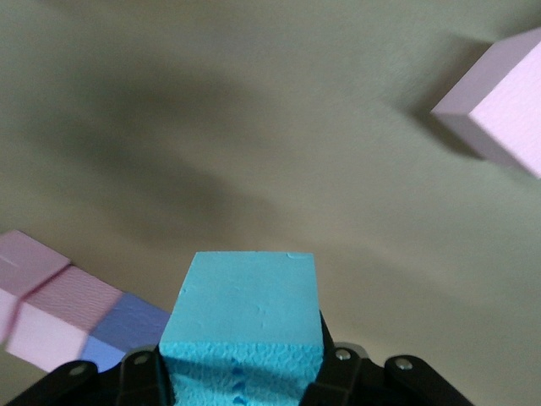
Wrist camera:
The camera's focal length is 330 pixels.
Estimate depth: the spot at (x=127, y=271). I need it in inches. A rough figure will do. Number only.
13
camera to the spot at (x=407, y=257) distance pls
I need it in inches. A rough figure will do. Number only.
11
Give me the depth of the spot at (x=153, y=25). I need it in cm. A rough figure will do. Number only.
25
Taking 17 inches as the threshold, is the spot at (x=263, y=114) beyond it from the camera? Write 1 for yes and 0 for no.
0
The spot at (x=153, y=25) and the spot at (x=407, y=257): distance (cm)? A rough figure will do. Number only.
28
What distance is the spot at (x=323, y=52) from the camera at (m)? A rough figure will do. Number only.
0.24
